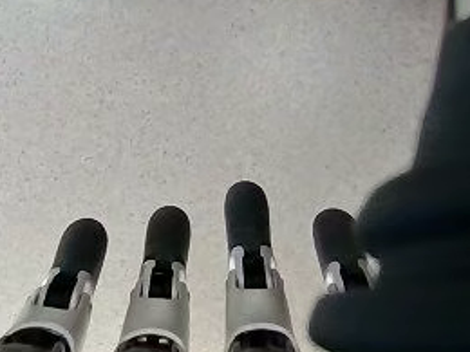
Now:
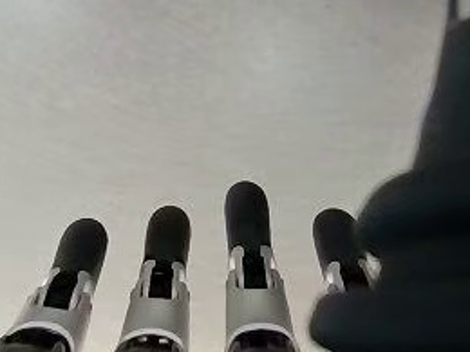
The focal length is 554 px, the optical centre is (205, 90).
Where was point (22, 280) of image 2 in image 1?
hidden
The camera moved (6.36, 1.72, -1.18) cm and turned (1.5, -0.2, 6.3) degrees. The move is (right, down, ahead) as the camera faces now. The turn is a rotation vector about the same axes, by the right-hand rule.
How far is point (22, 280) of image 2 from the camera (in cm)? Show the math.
Match in image 1: hidden, so can't triangulate
Depth by eye ~ 60.7 cm
